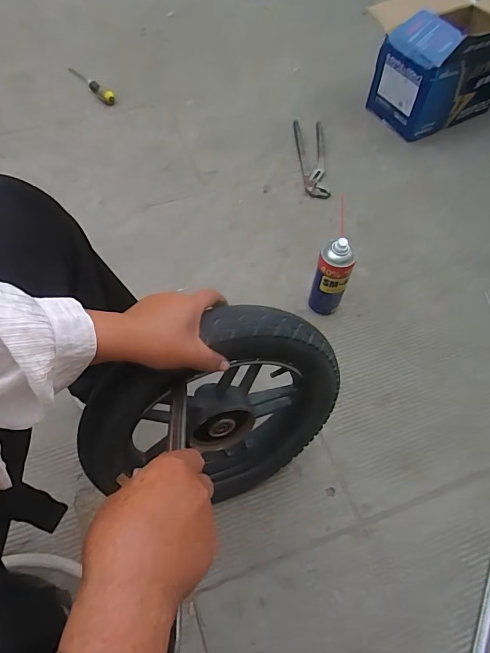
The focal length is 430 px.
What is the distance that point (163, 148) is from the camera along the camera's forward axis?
45.45 inches

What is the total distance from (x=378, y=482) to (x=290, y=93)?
1126 millimetres

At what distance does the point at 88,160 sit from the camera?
1146mm

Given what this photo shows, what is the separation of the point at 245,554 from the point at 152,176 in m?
0.889

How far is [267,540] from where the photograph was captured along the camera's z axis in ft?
2.181

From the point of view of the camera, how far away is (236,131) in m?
1.222

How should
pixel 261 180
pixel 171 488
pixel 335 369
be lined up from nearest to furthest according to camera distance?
pixel 171 488 → pixel 335 369 → pixel 261 180

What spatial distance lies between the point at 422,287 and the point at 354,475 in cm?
44.3

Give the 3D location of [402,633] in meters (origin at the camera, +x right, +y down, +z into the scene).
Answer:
(0.221, 0.432, 0.606)

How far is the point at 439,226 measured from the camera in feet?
3.394

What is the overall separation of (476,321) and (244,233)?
540mm

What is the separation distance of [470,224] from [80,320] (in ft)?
3.261

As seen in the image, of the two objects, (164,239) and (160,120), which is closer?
(164,239)

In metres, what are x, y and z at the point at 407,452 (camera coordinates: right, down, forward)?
(0.279, 0.216, 0.742)

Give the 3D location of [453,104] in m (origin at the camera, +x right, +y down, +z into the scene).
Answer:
(0.578, -0.614, 1.197)

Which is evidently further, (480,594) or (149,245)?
(149,245)

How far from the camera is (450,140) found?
1.230 meters

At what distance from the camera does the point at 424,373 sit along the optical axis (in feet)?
2.715

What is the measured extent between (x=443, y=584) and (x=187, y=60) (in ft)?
5.020

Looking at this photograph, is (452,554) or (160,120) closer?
(452,554)

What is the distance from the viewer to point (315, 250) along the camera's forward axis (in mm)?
957

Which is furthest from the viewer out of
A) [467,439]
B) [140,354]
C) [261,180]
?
[261,180]

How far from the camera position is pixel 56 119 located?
1.217m
